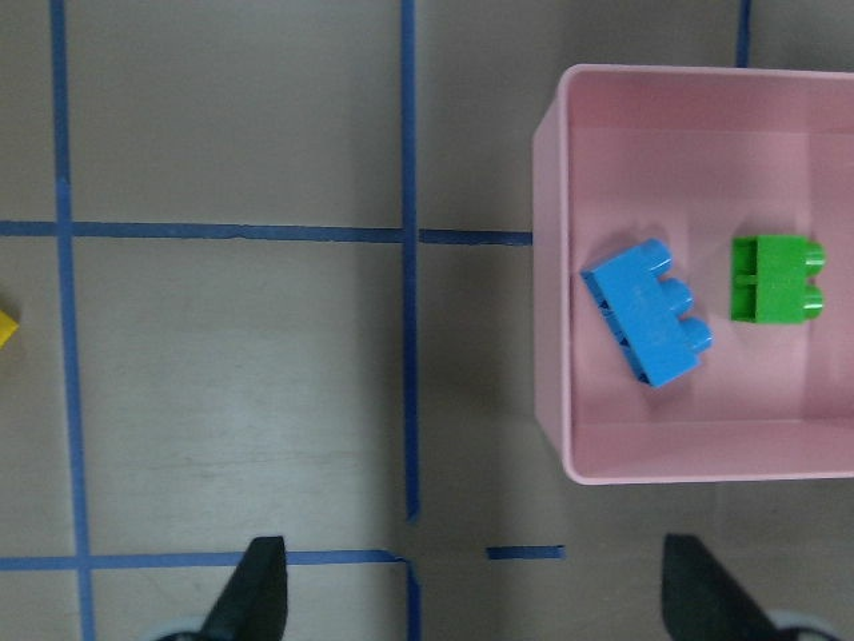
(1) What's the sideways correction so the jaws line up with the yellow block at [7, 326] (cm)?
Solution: Left 30.8 centimeters.
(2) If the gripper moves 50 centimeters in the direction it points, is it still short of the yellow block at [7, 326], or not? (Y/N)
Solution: N.
